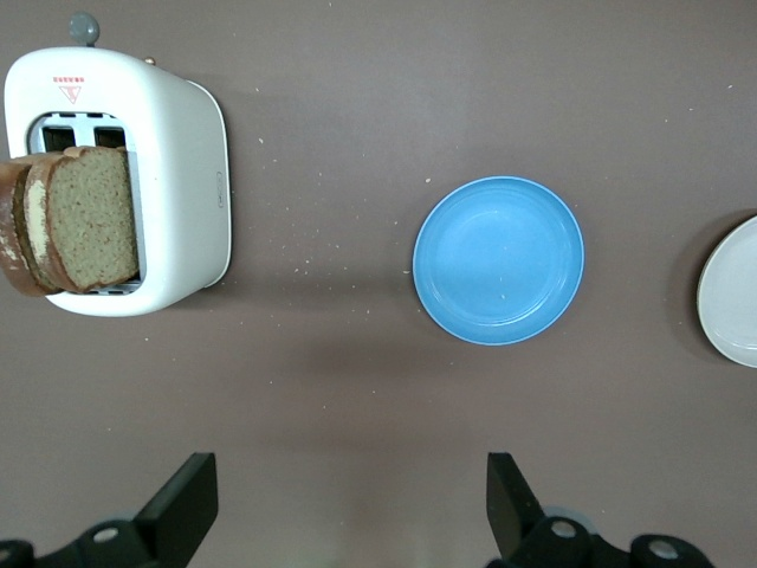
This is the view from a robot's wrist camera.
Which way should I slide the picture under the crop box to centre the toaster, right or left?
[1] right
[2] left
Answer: [1] right
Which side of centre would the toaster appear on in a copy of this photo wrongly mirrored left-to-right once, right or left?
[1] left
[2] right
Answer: [2] right
